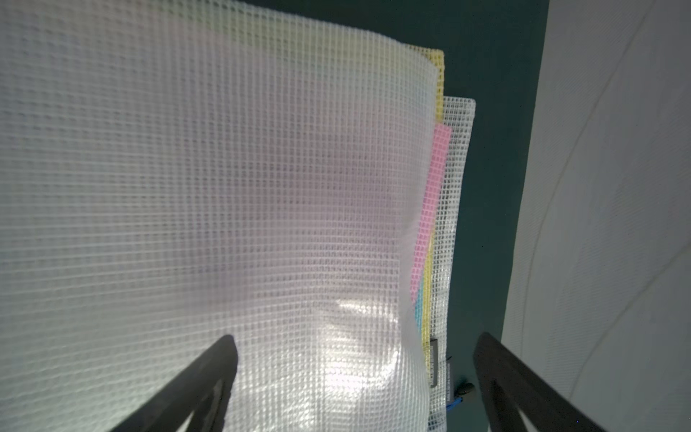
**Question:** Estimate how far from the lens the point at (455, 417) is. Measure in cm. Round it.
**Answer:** Approx. 22 cm

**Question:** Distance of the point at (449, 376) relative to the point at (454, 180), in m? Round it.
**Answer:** Approx. 0.16 m

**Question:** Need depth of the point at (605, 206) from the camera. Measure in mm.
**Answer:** Approx. 191 mm

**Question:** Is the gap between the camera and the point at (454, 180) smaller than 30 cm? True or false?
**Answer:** True

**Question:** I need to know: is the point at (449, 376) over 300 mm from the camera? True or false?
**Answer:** False

